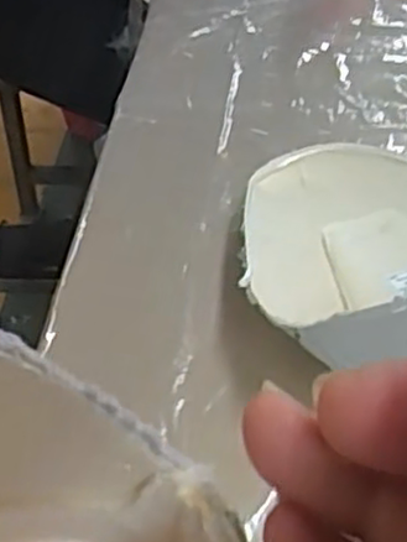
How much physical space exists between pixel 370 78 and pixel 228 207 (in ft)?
0.656

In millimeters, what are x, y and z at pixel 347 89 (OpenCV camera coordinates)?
(116, -146, 661)

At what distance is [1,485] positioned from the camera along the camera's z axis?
0.510 ft

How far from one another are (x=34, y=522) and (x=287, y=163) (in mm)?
433

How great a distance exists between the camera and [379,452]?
0.111 meters

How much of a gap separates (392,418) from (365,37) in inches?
26.46

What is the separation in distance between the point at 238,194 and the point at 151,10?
1.014ft

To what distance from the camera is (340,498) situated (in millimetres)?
116

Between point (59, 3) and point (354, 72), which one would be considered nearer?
point (354, 72)

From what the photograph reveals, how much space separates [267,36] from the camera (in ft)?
2.444

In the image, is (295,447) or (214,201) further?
(214,201)

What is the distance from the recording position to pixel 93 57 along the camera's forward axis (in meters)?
1.009

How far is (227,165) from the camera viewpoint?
608mm

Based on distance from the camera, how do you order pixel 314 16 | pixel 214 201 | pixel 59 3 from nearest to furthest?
pixel 214 201 < pixel 314 16 < pixel 59 3

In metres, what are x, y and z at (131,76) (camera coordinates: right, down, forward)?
(-0.062, -0.170, 0.724)

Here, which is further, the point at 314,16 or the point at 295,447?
the point at 314,16

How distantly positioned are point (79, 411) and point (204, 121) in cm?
53.3

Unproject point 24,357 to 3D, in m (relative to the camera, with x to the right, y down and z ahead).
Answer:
(-0.027, 0.013, 0.128)

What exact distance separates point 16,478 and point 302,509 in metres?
0.059

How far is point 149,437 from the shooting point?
0.135 m

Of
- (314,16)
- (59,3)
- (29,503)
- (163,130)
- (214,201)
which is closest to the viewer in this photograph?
(29,503)

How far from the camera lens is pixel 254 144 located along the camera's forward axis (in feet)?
2.045

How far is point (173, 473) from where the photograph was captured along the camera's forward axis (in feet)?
0.448
